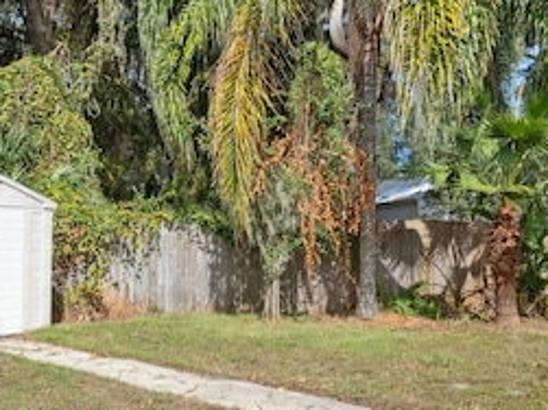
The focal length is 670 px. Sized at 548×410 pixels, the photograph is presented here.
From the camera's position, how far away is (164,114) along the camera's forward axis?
10159 mm

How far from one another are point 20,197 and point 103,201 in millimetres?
2232

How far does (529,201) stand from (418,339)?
8.90ft

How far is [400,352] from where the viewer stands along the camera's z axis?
7.57 metres

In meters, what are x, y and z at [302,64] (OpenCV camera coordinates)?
(0.36, -2.03, 9.98)

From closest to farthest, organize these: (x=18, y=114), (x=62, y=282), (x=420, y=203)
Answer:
(x=62, y=282) < (x=18, y=114) < (x=420, y=203)

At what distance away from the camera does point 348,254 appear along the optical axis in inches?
427

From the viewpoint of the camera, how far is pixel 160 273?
1065cm

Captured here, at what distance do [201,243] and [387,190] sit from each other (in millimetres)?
10943

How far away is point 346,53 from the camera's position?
995 cm

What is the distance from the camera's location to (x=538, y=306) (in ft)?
35.4

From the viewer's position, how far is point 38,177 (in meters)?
10.6

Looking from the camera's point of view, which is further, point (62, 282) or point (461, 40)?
point (62, 282)

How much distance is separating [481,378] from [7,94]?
9274mm

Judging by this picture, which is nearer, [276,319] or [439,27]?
[439,27]

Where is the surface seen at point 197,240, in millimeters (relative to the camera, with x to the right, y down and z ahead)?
(-1300, 611, 10922)

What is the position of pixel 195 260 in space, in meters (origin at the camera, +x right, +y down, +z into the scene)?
(-1.34, 0.94, 10.94)

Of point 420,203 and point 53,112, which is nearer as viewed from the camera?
point 53,112

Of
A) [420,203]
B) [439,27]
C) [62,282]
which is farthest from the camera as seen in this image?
[420,203]

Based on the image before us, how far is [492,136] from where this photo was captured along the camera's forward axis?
9.63 meters

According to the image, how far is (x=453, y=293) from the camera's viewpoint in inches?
445

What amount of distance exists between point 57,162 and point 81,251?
226 centimetres

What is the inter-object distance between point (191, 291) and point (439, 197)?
5.41 meters
